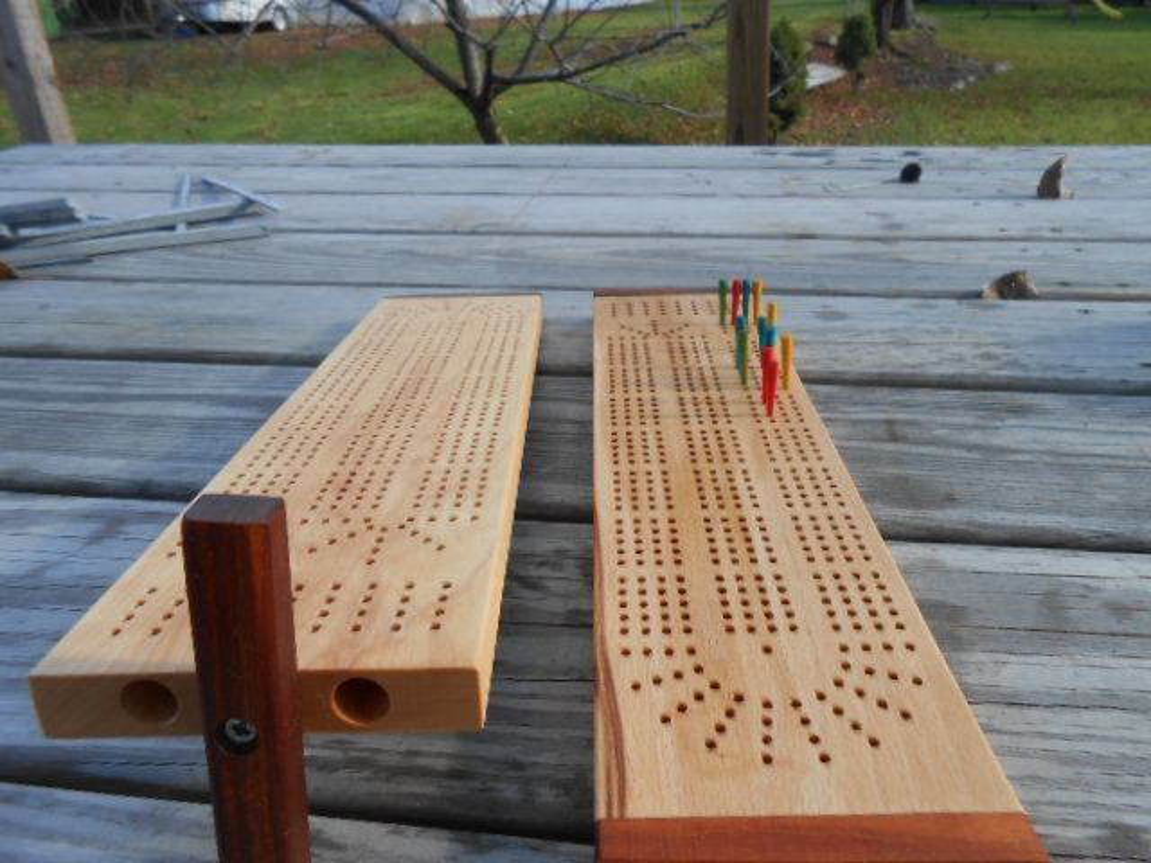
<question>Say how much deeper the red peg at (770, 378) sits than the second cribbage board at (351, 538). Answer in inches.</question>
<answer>4.6</answer>
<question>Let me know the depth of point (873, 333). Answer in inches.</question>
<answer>31.6</answer>
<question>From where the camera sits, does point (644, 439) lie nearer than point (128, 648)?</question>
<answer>Nope</answer>
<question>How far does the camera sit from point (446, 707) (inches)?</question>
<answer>18.5</answer>
